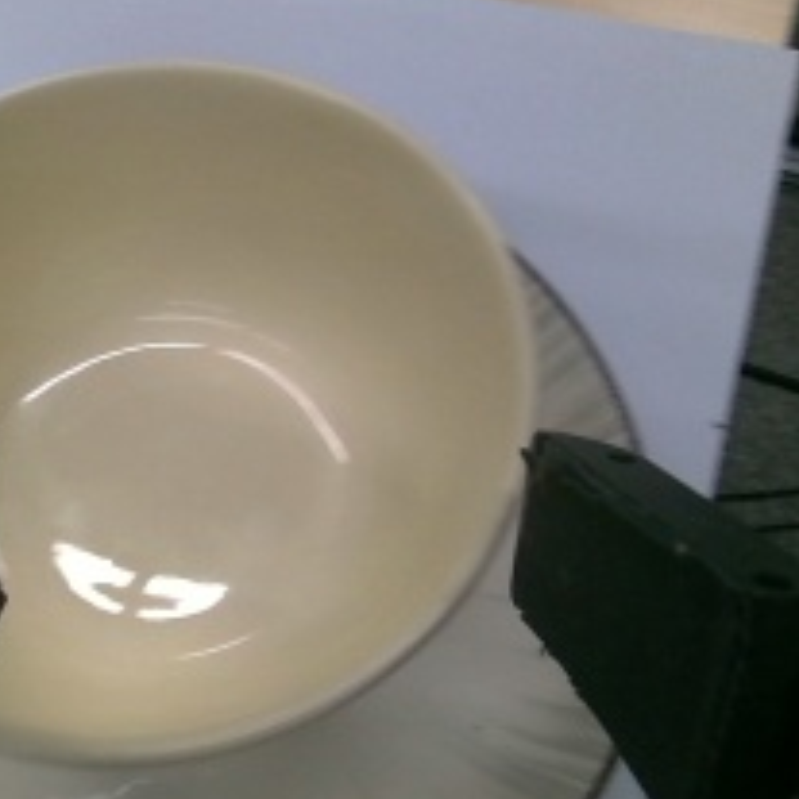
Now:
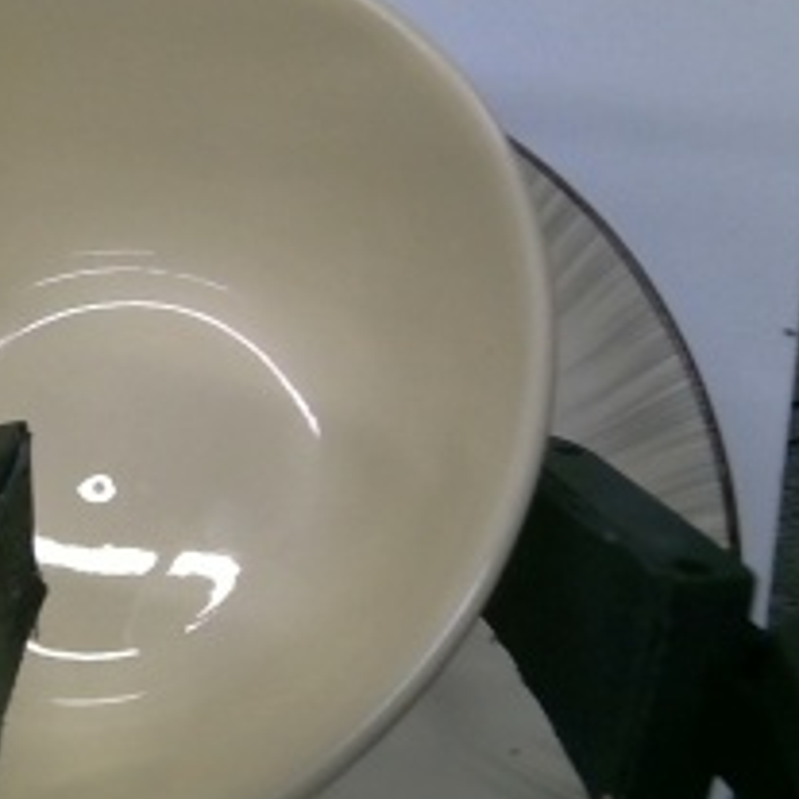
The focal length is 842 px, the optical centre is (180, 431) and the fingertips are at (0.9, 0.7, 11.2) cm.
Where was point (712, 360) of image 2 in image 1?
[654, 441]
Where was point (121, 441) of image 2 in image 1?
[169, 457]
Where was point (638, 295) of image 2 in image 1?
[600, 383]
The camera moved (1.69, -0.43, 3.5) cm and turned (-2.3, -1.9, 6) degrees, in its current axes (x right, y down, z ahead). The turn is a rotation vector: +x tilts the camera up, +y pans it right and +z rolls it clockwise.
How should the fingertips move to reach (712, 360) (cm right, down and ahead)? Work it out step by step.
Match in image 1: (654, 441)
Lens distortion: small
With the camera's turn undone = (654, 441) rotated by (2.3, 1.9, -6) degrees = (689, 355)
Disparity in x = 689 - 712 = -23 px
Pixels from centre = 689 - 180 = 509 px
Depth = (focal length * move right - pixels from centre * move ahead) / disparity = (842 * 1.69 - 509 * 3.5) / (-23) = (1422.98 - 1781.5) / (-23) = -358.52 / (-23) = 15.6 cm
Right of the camera = (x - centre x) * depth / focal length = (712 - 180) * 15.6 / 842 = 9.9 cm
Down from the camera = (y - centre y) * depth / focal length = (360 - 431) * 15.6 / 842 = -1.3 cm
From the fingertips = (right, down, depth) - fingertips = (9.9, -1.3, 15.6) - (0.9, 0.7, 11.2) = (9.0, -2.0, 4.4) cm
If I closed now, would that point be between the fingertips? no
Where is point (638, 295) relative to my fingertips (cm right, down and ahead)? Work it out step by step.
Match in image 1: (600, 383)
Lens distortion: small, but the shift is too small to rely on once the turn is undone
Estimated depth ~ 13.1 cm
Right of the camera = (x - centre x) * depth / focal length = (638 - 180) * 13.1 / 842 = 7.1 cm
Down from the camera = (y - centre y) * depth / focal length = (295 - 431) * 13.1 / 842 = -2.1 cm
From the fingertips = (right, down, depth) - fingertips = (7.1, -2.1, 13.1) - (0.9, 0.7, 11.2) = (6.2, -2.8, 1.9) cm
If I closed now, would that point be between the fingertips? no
